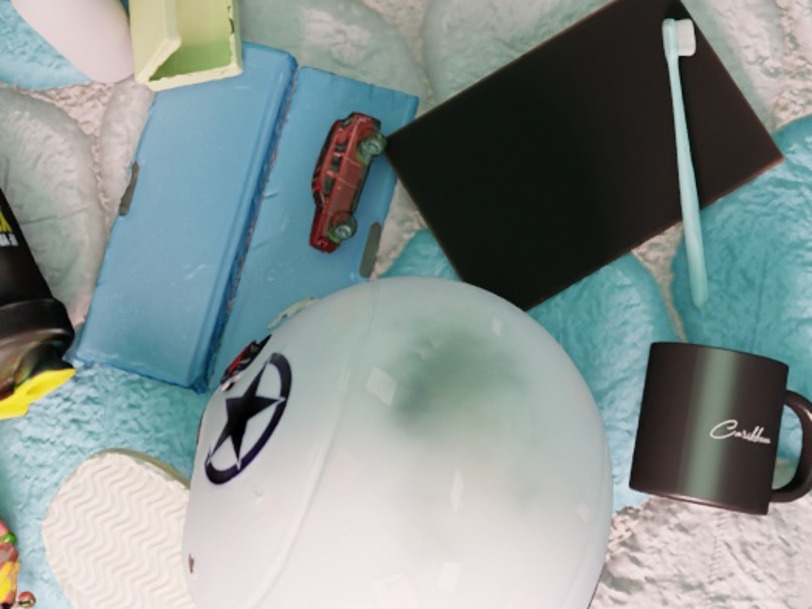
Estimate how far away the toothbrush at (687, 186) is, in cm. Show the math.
Opposite edges: (676, 19), (707, 301)
Physical size parallel to the image plane ≈ 17.4 cm
Size in pixels = √((707 - 676)² + (301 - 19)²) = 284 px
Focal length ≈ 1420 px
Distance from the camera = focal length × physical size / size in pixels = 1420 × 17.4 / 284 = 87.0 cm
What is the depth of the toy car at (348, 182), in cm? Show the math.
Opposite edges: (364, 114), (319, 250)
Physical size parallel to the image plane ≈ 9.0 cm
Size in pixels = √((364 - 319)² + (250 - 114)²) = 143 px
Distance from the camera = focal length × physical size / size in pixels = 1420 × 9.0 / 143 = 89.4 cm
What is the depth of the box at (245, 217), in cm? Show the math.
Opposite edges: (293, 57), (189, 388)
Physical size parallel to the image plane ≈ 22.5 cm
Size in pixels = √((293 - 189)² + (388 - 57)²) = 347 px
Distance from the camera = focal length × physical size / size in pixels = 1420 × 22.5 / 347 = 92.1 cm
